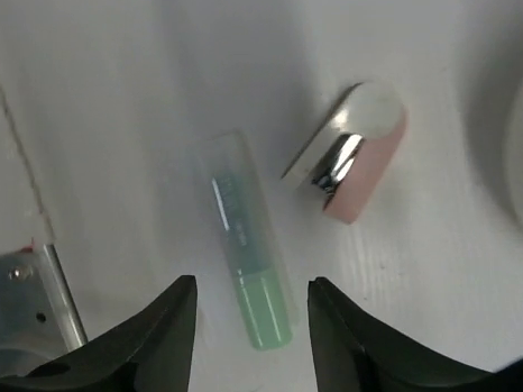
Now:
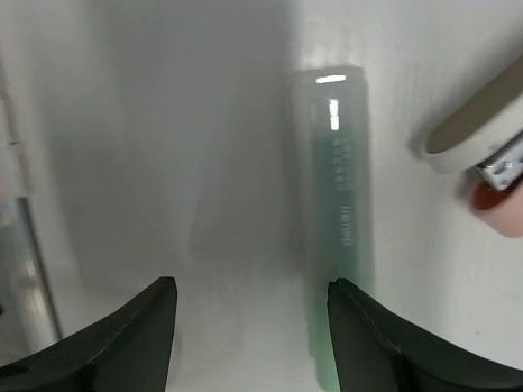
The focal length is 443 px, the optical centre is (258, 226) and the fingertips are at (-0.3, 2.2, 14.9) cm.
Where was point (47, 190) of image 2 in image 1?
[64, 238]
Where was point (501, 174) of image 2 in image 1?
[323, 185]
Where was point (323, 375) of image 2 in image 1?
[252, 335]
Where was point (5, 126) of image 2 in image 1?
[35, 202]
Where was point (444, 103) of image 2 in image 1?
[292, 146]
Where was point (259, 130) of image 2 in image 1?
[178, 180]
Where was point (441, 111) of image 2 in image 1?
[291, 151]
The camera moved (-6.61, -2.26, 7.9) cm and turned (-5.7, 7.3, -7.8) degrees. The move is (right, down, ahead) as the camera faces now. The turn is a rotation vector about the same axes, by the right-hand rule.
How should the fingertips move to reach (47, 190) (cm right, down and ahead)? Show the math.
Same point in image 1: (64, 238)
Lens distortion: small
Without the rotation = (64, 238) rotated by (5.7, -7.3, 7.8) degrees = (-6, 161)
Disparity in x = -6 - 47 = -53 px
Pixels from centre = -6 - 258 = -264 px
Depth = (focal length * move right - pixels from centre * move ahead) / disparity = (443 * (-6.61) - (-264) * 7.9) / (-53) = (-2928.23 - (-2085.6)) / (-53) = -842.63 / (-53) = 15.9 cm
Right of the camera = (x - centre x) * depth / focal length = (47 - 258) * 15.9 / 443 = -7.6 cm
Down from the camera = (y - centre y) * depth / focal length = (190 - 226) * 15.9 / 443 = -1.3 cm
Offset = (right, down, depth) - fingertips = (-7.6, -1.3, 15.9) - (-0.3, 2.2, 14.9) = (-7.3, -3.5, 1.0) cm
Would the fingertips close on that exact spot? no
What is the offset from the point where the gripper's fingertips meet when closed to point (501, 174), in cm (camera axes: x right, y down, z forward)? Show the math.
Same point in image 1: (323, 185)
Lens distortion: small
Without the rotation = (323, 185) rotated by (5.7, -7.3, 7.8) degrees = (275, 146)
Disparity in x = 275 - 501 = -226 px
Pixels from centre = 275 - 258 = 17 px
Depth = (focal length * move right - pixels from centre * move ahead) / disparity = (443 * (-6.61) - 17 * 7.9) / (-226) = (-2928.23 - 134.3) / (-226) = -3062.53 / (-226) = 13.6 cm
Right of the camera = (x - centre x) * depth / focal length = (501 - 258) * 13.6 / 443 = 7.5 cm
Down from the camera = (y - centre y) * depth / focal length = (174 - 226) * 13.6 / 443 = -1.6 cm
Offset = (right, down, depth) - fingertips = (7.5, -1.6, 13.6) - (-0.3, 2.2, 14.9) = (7.8, -3.8, -1.3) cm
Would the fingertips close on that exact spot? no
